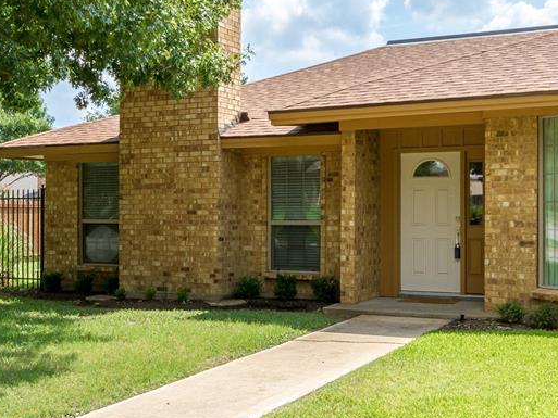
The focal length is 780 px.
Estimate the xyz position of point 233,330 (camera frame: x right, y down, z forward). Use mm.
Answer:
(-602, 1590, 10163)

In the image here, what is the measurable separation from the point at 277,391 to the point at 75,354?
2.85 m

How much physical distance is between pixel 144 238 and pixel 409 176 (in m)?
4.82

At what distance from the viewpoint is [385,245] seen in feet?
43.5

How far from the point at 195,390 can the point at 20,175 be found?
43.2 m

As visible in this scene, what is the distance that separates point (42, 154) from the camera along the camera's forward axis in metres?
15.3

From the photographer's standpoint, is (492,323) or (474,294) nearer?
(492,323)

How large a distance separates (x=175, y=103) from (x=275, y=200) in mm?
2477

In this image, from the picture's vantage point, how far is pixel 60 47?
9749 millimetres

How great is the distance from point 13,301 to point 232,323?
5.10 metres

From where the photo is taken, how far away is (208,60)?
39.2 ft

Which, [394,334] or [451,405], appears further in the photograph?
[394,334]

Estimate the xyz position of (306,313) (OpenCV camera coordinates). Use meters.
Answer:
(0.41, 1.59, 11.93)

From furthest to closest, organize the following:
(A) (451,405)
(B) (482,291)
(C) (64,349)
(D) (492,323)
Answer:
(B) (482,291) > (D) (492,323) > (C) (64,349) > (A) (451,405)

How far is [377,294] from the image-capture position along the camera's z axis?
13.2m

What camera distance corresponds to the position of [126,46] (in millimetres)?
9506

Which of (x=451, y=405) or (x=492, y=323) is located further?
(x=492, y=323)

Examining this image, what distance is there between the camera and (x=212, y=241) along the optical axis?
13415 millimetres

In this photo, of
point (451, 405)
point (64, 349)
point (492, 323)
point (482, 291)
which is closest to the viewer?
point (451, 405)

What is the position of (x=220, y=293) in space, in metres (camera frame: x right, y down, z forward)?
(-1.02, 1.47, 13.46)

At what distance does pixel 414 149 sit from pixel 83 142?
6309 mm

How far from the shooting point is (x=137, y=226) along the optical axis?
14.0 m

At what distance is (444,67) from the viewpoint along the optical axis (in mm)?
12475
